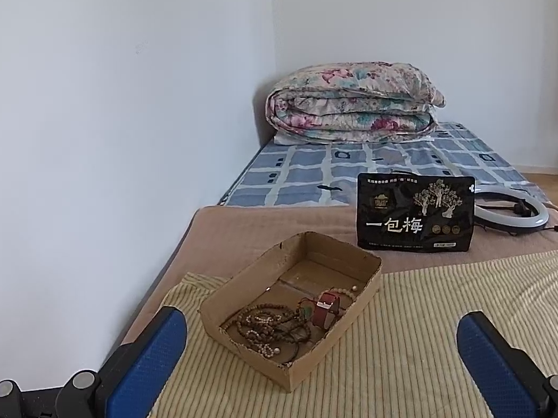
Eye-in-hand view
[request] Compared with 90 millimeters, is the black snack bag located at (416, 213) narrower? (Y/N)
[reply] N
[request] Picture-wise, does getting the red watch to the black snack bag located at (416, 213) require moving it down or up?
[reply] up
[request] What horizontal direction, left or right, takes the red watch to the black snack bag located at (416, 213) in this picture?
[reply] right
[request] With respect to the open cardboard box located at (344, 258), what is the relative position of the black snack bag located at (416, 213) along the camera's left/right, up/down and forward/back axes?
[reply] 145 millimeters to the right, then 80 millimeters up, then 48 millimeters forward
